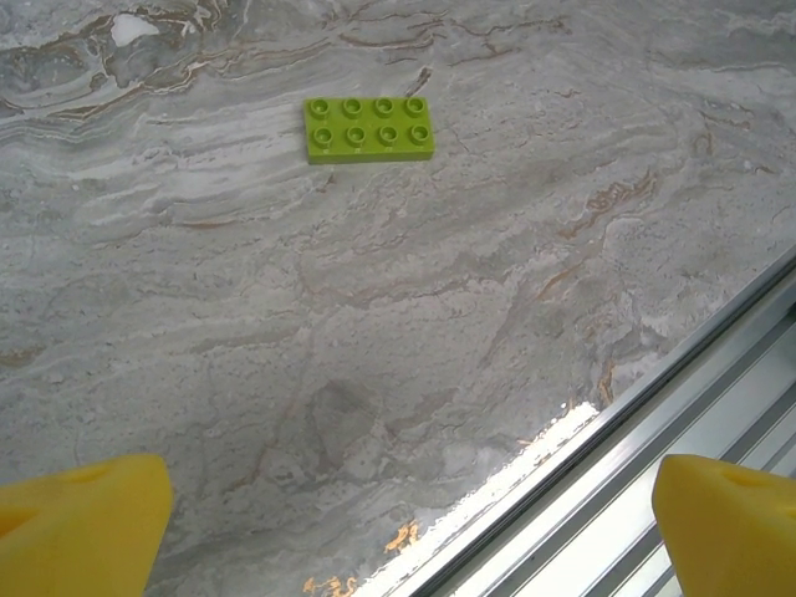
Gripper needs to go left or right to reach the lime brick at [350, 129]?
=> It's left for the lime brick at [350, 129].
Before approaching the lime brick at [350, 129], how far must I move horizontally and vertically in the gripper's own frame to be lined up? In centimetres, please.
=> It's 3.0 centimetres to the left and 4.4 centimetres up in the gripper's frame.
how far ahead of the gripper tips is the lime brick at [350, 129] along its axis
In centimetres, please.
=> About 18.0 centimetres along the axis.
